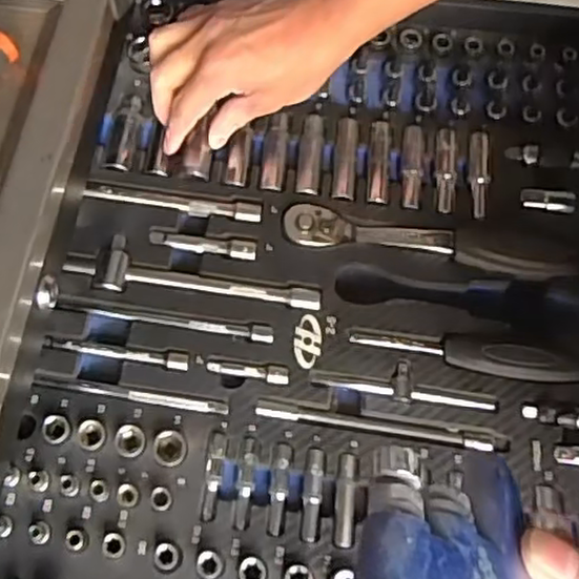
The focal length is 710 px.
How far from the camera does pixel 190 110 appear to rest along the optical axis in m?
0.451

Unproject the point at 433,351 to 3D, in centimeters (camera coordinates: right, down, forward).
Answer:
(8.9, 3.7, 47.7)

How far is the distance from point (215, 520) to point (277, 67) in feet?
0.901

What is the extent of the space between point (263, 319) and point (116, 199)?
136 millimetres

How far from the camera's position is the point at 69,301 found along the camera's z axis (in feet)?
1.527

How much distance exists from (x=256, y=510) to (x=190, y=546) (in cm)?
4.3

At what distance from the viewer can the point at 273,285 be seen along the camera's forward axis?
1.583 feet

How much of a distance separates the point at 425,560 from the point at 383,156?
356 millimetres

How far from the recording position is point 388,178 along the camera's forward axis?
514mm

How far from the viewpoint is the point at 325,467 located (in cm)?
44.8

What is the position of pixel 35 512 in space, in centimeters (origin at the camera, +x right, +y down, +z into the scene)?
(-15.1, 12.9, 42.4)

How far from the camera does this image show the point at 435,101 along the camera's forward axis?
0.539 m

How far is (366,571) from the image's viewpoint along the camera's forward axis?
0.197 meters

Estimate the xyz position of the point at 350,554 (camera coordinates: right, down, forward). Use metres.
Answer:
(0.032, 0.148, 0.432)

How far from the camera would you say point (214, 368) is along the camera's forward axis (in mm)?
462

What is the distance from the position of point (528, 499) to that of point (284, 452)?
0.143m

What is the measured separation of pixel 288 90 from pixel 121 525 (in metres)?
0.283

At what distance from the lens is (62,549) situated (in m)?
0.418
